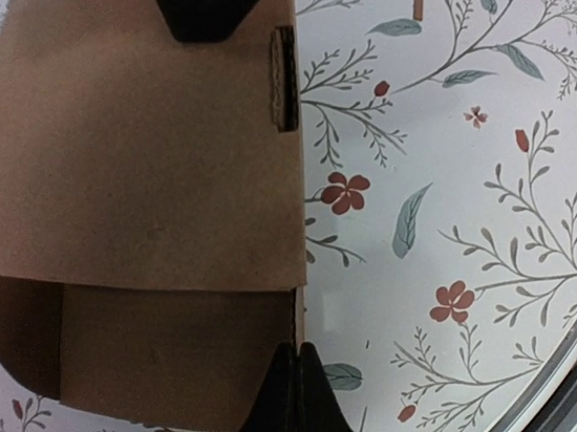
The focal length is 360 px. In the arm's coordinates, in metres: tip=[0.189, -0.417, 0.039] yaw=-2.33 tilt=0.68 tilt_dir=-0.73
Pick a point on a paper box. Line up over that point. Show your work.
Paper box: pixel (133, 217)
Spot straight below the gripper: (298, 337)
Offset right in the image ≈ -0.038 m
Offset up in the image ≈ 0.037 m
Image right, in the arm's axes = (cos(yaw), sin(yaw)) = (cos(-2.33), sin(-2.33)) = (-0.688, -0.725)
Image up, in the arm's axes = (-sin(yaw), cos(yaw)) = (0.725, -0.688)
Move = offset right · image right + offset up · image up = -0.038 · (-0.688, -0.725) + 0.037 · (0.725, -0.688) = (0.053, 0.002) m
Target = tip + move = (0.189, -0.417) + (0.053, 0.002) = (0.242, -0.415) m
Length of the move = √(0.053² + 0.002²) = 0.053 m
Lined up already (within 0.02 m)? 0.053 ≥ 0.02, so no
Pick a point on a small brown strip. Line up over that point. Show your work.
Small brown strip: pixel (418, 13)
Spot straight below the gripper: (298, 337)
Offset right in the image ≈ 0.060 m
Offset up in the image ≈ 0.144 m
Image right, in the arm's axes = (cos(yaw), sin(yaw)) = (cos(-2.33), sin(-2.33)) = (-0.688, -0.725)
Image up, in the arm's axes = (-sin(yaw), cos(yaw)) = (0.725, -0.688)
Move = offset right · image right + offset up · image up = 0.060 · (-0.688, -0.725) + 0.144 · (0.725, -0.688) = (0.063, -0.143) m
Target = tip + move = (0.189, -0.417) + (0.063, -0.143) = (0.252, -0.560) m
Length of the move = √(0.063² + (-0.143)²) = 0.156 m
Lined up already (within 0.02 m)? 0.156 ≥ 0.02, so no
